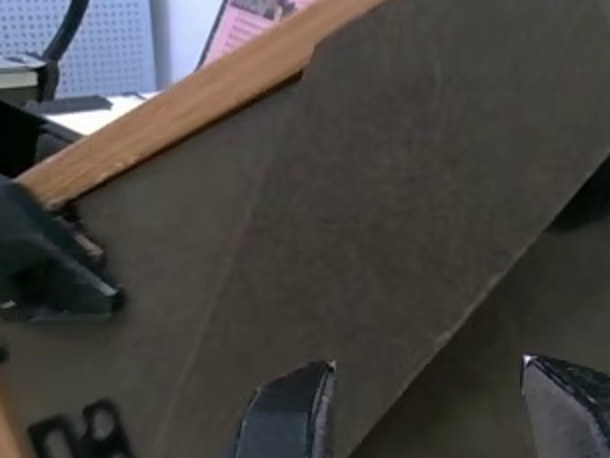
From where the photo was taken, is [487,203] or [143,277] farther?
[143,277]

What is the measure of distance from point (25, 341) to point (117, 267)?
0.03 metres

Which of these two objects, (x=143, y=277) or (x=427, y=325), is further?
(x=143, y=277)

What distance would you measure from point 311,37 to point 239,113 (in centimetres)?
2.0

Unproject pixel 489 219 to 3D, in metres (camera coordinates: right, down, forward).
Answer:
(0.029, -0.001, 0.124)

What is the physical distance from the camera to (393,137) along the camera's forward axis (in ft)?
0.43

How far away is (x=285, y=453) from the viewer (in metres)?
0.07

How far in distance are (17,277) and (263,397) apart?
101 millimetres

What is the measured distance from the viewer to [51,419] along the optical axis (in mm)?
176

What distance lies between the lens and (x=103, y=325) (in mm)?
169

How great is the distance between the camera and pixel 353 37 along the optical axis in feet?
0.45

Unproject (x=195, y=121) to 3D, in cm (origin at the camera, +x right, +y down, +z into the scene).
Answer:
(-2.1, -2.0, 15.6)

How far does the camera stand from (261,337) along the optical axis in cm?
14.5

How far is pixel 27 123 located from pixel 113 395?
7.6 centimetres

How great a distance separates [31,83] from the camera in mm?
222

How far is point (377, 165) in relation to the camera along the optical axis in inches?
5.26

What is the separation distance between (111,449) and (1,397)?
0.03 meters

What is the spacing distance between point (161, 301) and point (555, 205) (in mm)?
81

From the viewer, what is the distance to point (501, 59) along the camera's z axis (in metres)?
0.12

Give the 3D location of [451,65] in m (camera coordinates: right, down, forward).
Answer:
(0.023, -0.026, 0.127)
